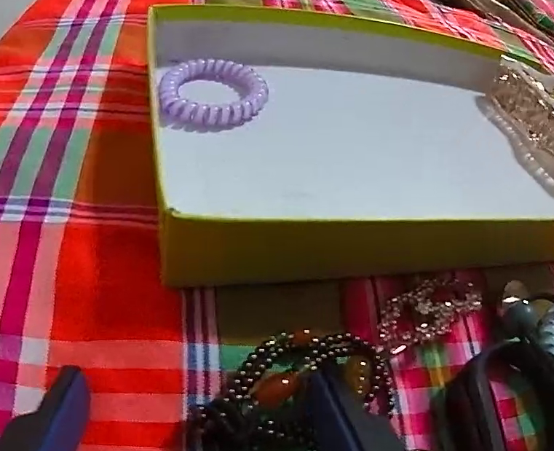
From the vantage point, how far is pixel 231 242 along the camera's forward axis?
12.4 centimetres

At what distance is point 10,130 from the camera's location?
168 mm

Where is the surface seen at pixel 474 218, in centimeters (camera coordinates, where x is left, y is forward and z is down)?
(-6.7, 14.1, -0.3)

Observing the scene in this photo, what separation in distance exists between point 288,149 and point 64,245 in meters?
0.101

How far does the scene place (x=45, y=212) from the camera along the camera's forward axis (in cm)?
14.4

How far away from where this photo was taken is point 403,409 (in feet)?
0.425

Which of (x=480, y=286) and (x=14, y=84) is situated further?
(x=14, y=84)

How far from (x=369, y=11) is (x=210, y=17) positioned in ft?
0.518

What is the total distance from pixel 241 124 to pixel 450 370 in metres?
0.133

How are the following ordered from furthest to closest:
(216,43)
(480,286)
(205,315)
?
(216,43) > (480,286) > (205,315)

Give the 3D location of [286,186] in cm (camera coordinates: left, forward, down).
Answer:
(-0.4, 17.6, -1.5)

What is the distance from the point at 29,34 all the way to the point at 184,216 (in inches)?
8.17

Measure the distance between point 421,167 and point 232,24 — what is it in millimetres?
121

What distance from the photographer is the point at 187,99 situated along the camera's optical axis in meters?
0.193

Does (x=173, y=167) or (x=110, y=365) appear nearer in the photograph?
(x=110, y=365)

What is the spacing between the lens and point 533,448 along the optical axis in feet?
0.417

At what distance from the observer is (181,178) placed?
16.7 centimetres

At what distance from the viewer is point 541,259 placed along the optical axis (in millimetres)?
178

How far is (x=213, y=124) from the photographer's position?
0.630ft

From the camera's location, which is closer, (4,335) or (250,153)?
(4,335)

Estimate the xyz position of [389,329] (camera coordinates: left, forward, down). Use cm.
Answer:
(-3.9, 14.4, 3.4)

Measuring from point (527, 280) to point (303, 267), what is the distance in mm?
107

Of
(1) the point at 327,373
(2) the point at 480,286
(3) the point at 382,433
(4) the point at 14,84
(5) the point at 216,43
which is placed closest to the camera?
(3) the point at 382,433
